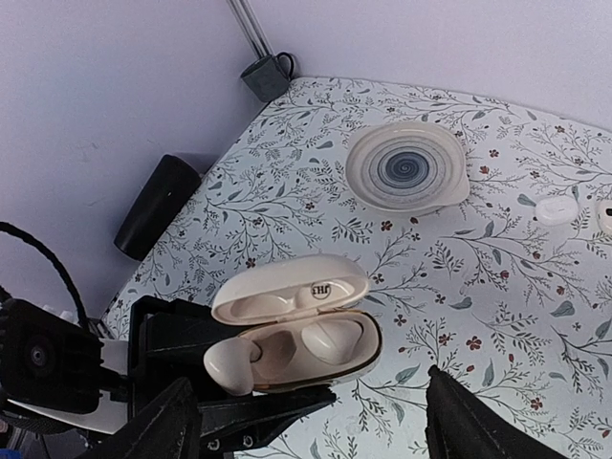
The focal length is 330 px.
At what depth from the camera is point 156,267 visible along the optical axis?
0.56m

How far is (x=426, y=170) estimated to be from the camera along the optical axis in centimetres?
45.6

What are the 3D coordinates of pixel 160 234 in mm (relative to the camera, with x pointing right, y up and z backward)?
(-289, -13, -599)

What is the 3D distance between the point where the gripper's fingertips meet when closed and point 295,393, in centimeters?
1.9

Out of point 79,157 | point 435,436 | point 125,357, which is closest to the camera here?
point 435,436

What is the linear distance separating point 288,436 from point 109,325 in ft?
1.33

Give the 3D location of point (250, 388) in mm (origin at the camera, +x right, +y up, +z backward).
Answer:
(-18, -52, -96)

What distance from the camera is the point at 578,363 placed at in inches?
10.01

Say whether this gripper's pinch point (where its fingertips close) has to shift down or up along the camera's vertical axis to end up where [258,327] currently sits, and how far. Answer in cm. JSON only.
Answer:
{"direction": "up", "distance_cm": 1.8}

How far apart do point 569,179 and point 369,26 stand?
1.441ft

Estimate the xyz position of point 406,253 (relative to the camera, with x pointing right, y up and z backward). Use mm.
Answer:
(129, -33, -409)

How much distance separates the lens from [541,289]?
1.040 feet

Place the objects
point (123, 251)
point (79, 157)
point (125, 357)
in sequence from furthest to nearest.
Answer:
point (123, 251), point (79, 157), point (125, 357)

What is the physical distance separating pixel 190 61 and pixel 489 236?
2.112 ft

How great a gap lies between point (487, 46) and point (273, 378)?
1.868 ft

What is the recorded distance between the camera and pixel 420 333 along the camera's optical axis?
13.76 inches

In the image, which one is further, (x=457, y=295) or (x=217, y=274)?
(x=217, y=274)

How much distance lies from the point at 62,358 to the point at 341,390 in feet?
1.04

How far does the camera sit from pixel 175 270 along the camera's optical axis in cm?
53.6

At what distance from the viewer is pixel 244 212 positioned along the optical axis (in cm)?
55.2

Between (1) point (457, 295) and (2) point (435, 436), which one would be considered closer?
(2) point (435, 436)

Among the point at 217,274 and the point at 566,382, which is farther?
the point at 217,274

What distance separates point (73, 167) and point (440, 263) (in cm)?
62.1

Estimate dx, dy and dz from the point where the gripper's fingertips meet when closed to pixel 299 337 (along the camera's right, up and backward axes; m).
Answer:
(-0.004, 0.016, -0.011)

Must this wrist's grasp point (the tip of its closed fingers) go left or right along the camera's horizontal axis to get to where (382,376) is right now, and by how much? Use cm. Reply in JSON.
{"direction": "right", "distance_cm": 8.3}

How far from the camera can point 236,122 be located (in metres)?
0.76

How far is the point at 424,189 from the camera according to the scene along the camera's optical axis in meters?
0.44
